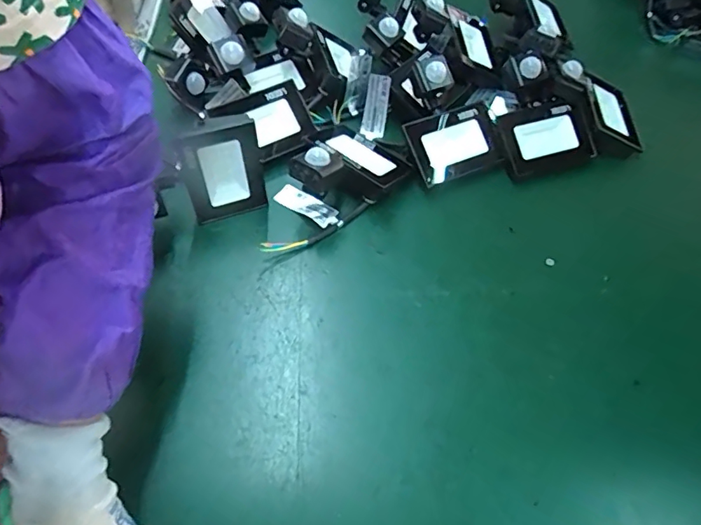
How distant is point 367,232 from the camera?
50.4cm

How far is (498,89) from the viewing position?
61.3 centimetres

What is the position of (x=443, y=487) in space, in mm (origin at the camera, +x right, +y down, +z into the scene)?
(73, 178, 383)

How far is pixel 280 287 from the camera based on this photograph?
468 millimetres

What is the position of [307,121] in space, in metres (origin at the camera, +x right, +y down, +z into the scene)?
(-0.049, -0.161, 0.552)

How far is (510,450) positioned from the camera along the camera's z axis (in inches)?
15.90

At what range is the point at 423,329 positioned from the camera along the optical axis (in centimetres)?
45.8

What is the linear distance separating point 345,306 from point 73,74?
29.3 centimetres

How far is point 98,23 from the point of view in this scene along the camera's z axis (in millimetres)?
258

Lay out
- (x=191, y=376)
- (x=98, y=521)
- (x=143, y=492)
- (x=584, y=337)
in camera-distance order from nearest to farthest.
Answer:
(x=98, y=521)
(x=143, y=492)
(x=191, y=376)
(x=584, y=337)

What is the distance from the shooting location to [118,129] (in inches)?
10.76

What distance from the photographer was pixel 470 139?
1.827ft

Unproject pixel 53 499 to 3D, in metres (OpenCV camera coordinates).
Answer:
(-0.165, 0.131, 0.268)

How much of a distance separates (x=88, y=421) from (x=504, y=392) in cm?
32.7

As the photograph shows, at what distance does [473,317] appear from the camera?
464mm

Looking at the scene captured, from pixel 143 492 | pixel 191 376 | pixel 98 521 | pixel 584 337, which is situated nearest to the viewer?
pixel 98 521

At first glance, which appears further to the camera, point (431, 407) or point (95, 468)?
point (431, 407)

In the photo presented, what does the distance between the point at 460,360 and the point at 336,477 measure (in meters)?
0.150

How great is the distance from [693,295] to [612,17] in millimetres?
542

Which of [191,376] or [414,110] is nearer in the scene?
[191,376]

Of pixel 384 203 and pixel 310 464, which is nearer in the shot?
pixel 310 464

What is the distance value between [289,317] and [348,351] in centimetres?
6.4

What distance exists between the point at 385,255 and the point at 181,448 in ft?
0.838
